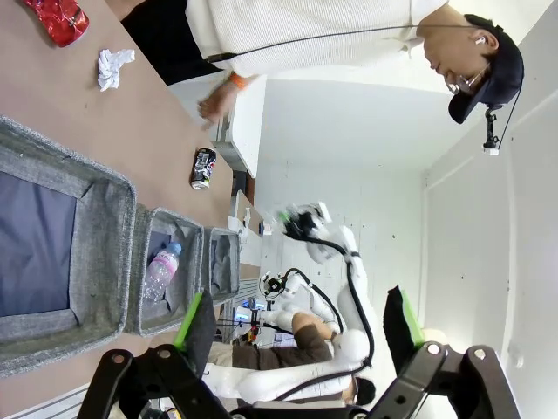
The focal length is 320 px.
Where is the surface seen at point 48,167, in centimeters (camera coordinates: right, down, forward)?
(-29.5, -6.0, 31.9)

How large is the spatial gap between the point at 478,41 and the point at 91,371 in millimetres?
961

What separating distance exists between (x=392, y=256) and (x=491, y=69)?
337.3cm

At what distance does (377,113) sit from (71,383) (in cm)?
293.1

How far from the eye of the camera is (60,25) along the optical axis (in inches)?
10.30

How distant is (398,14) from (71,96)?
62.0 centimetres

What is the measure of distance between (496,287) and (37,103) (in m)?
2.720

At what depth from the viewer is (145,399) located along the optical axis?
0.289 feet

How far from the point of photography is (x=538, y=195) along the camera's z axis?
1.617m

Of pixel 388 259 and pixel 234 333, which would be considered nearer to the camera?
pixel 234 333

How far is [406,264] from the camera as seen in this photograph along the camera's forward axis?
364.3 cm

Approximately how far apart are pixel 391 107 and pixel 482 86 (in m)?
2.247

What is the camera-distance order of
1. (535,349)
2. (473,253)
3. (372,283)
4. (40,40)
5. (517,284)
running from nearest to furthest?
(40,40), (535,349), (517,284), (473,253), (372,283)

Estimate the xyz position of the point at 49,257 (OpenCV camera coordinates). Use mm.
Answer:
(-305, 57, 333)

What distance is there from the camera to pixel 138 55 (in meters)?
0.500

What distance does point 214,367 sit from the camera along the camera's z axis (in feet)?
3.107

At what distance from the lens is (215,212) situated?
1069mm

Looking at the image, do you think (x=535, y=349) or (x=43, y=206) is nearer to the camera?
(x=43, y=206)

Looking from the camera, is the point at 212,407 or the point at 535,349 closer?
the point at 212,407

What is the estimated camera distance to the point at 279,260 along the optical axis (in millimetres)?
3774

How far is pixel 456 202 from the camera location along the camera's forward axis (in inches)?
115.31

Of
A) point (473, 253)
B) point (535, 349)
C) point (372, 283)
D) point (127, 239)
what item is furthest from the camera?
point (372, 283)

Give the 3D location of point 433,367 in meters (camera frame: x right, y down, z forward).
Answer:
(0.048, 0.048, 0.084)
